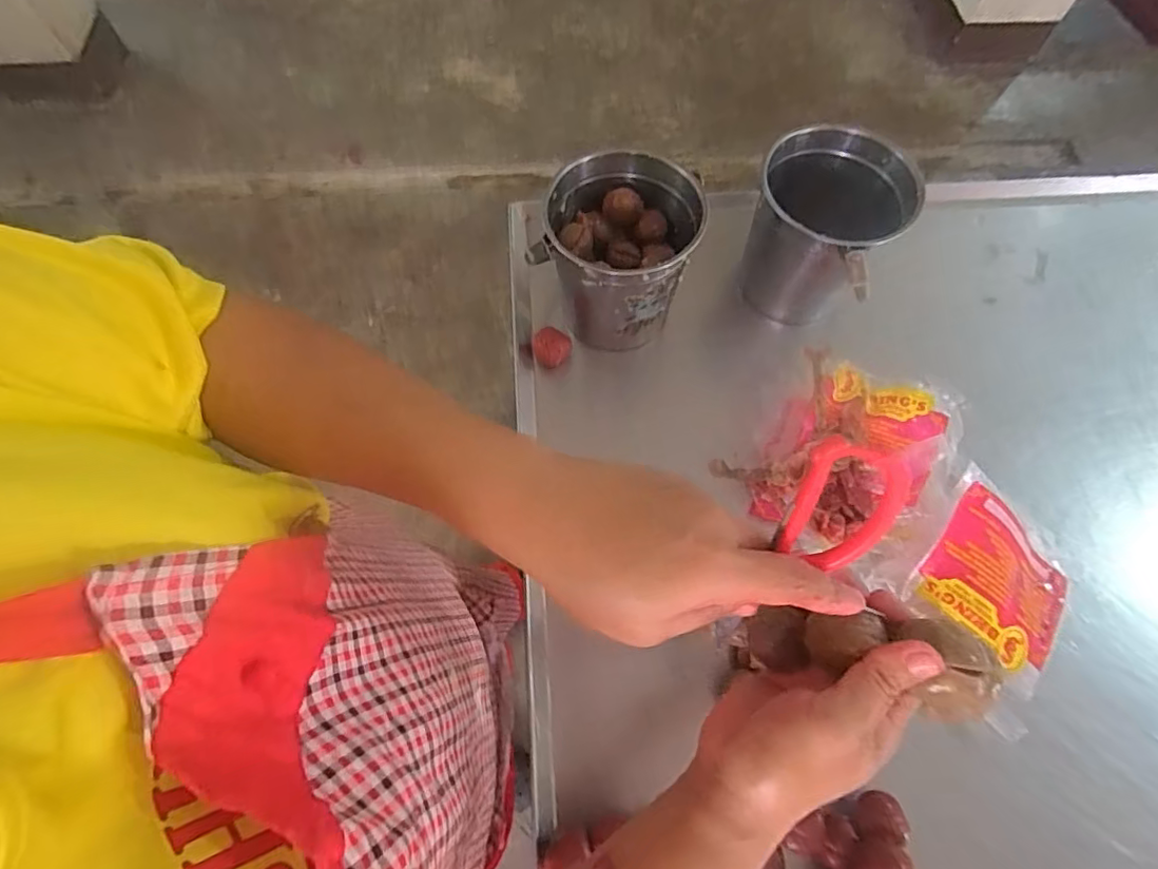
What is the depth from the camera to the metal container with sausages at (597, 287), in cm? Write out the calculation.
Opposite edges: (661, 157), (579, 342)
Actual size across the view ≈ 18.5 cm
Size in pixels = √((661 - 579)² + (342 - 157)²) = 202 px
Focal length ≈ 590 px
Depth = focal length × actual size / size in pixels = 590 × 18.5 / 202 = 54.0 cm
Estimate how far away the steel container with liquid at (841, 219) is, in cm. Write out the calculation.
Opposite edges: (810, 126), (810, 321)
Actual size across the view ≈ 18.6 cm
Size in pixels = 321 - 126 = 195 px
Depth = focal length × actual size / size in pixels = 590 × 18.6 / 195 = 56.3 cm
